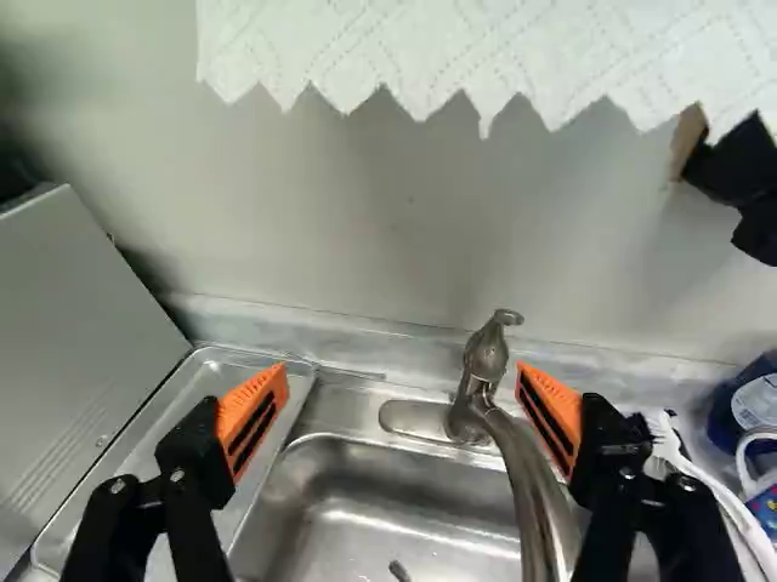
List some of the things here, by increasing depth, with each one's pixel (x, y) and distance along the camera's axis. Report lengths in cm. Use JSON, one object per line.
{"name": "metal faucet", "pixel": [549, 531], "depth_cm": 18.3}
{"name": "metal tray", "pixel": [214, 370], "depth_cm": 51.2}
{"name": "stainless steel sink", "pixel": [332, 508], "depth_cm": 51.4}

